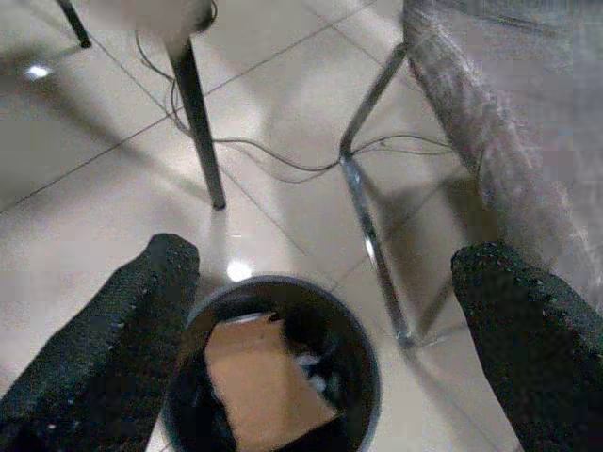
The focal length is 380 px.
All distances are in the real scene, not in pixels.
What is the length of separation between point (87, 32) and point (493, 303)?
1.157 metres

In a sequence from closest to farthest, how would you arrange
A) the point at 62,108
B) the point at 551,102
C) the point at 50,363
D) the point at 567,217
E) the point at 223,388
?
the point at 50,363
the point at 567,217
the point at 551,102
the point at 223,388
the point at 62,108

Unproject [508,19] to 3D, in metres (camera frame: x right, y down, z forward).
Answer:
(0.260, -0.255, 0.479)

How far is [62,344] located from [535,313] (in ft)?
0.268

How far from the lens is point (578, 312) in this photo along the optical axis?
0.067 metres

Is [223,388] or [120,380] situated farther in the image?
[223,388]

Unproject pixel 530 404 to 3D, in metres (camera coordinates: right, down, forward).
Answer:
(0.044, 0.035, 0.073)

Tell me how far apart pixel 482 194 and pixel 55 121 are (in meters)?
0.875

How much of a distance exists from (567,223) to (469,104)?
161 millimetres

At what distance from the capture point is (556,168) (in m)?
0.372

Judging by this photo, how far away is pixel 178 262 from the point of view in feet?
0.285

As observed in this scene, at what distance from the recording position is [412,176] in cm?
86.3

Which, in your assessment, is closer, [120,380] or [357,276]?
[120,380]

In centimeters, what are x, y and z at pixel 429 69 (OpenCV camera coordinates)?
(15.8, -18.9, 47.1)

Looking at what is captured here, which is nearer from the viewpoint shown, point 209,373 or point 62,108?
point 209,373

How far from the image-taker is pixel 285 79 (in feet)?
3.089

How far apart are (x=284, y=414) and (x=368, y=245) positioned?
366 mm

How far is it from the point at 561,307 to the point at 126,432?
0.079 meters

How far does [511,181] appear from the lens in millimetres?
378

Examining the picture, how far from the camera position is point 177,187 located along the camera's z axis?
796mm

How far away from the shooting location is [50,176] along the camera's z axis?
0.786 metres

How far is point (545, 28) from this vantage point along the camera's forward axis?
480 millimetres

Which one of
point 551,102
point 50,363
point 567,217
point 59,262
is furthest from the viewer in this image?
point 59,262
